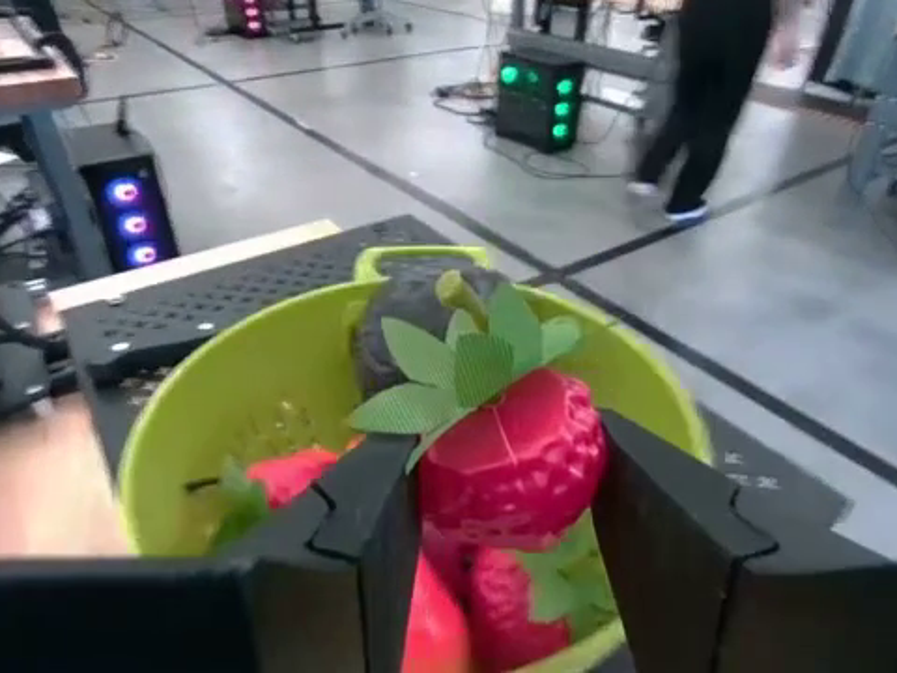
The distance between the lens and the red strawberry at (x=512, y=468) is 0.088m.
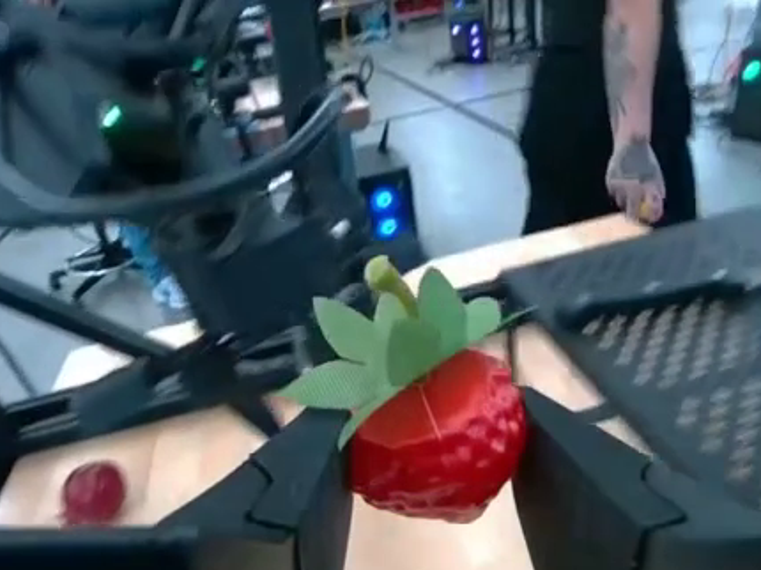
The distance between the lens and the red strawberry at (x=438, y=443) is 0.087m.
